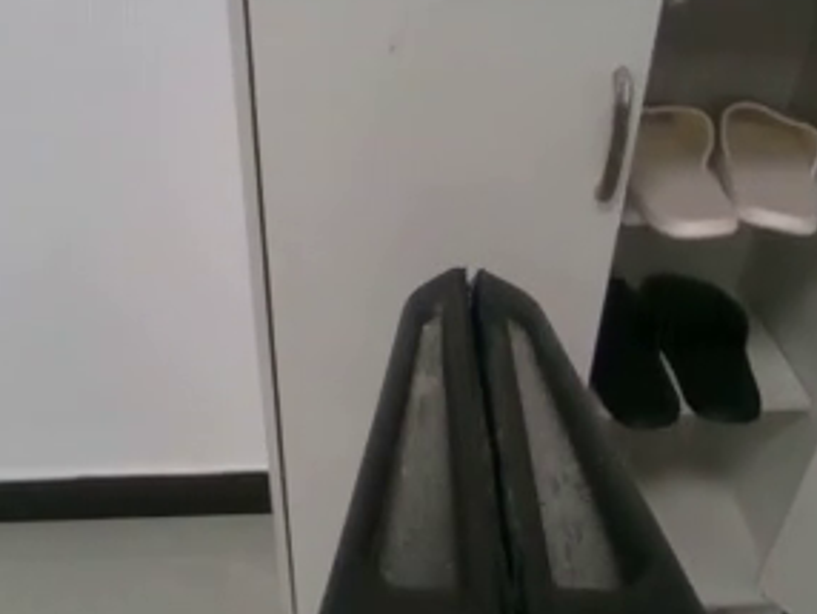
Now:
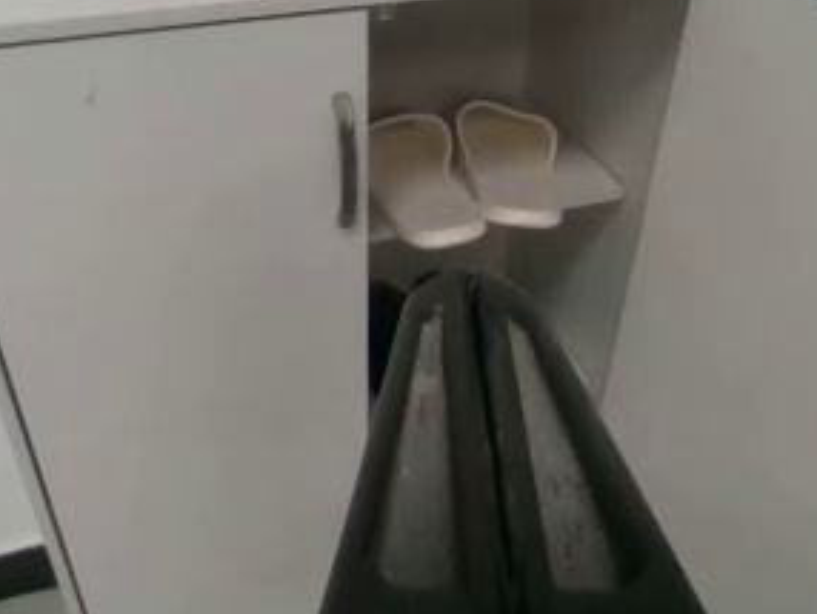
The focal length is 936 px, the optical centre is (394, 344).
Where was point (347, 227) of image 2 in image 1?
[604, 200]
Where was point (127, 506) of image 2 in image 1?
[348, 438]
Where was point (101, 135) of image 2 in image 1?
[396, 82]
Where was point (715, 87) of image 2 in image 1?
out of view
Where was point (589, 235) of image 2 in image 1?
out of view
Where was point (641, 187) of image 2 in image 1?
out of view
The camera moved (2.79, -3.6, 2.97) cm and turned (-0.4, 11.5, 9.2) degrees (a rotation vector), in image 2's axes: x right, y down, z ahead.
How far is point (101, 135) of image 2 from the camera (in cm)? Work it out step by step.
Same point in image 1: (396, 82)
Lens distortion: small
With the camera's turn undone = (396, 82) rotated by (0.4, -11.5, -9.2) degrees = (162, 87)
Parallax in x = 162 - 101 = 61 px
Pixels from centre = 162 - 394 = -232 px
Depth = (focal length × move right - pixels from centre × move ahead) / parallax = (936 × 2.79 - (-232) × 2.97) / 61 = (2611.44 - (-689.04)) / 61 = 3300.48 / 61 = 54.1 cm
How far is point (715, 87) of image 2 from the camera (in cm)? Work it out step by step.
Same point in image 1: out of view, so can't triangulate
Depth by eye ≈ 66.2 cm
